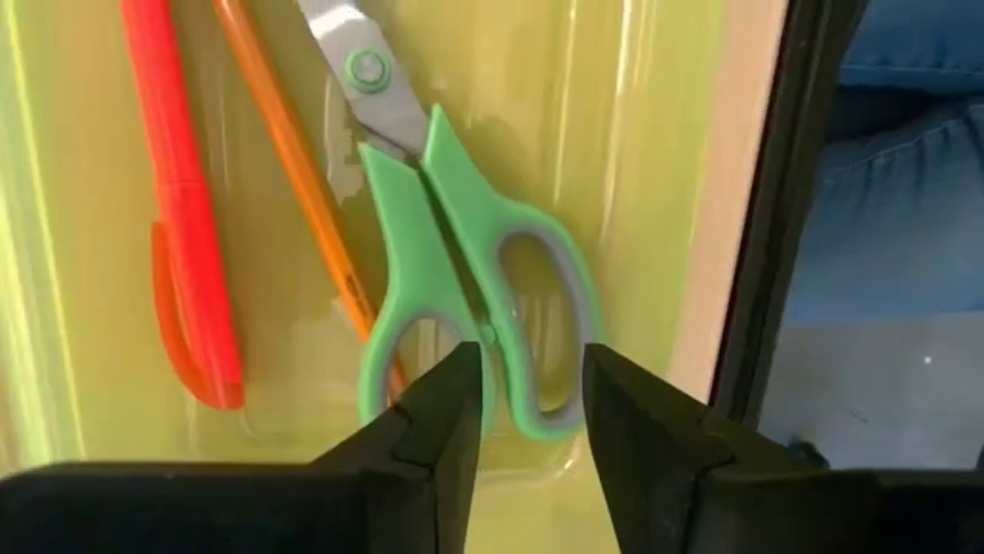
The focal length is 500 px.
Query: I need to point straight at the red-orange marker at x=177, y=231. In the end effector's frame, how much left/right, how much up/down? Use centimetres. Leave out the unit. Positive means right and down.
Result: (-9.3, -2.4)
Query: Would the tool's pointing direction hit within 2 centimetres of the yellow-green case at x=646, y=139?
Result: nope
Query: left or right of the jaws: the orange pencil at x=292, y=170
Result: left
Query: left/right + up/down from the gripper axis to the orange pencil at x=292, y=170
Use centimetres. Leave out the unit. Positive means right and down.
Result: (-6.4, -3.8)
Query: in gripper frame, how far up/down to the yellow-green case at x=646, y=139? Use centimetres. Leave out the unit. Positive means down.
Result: -4.4
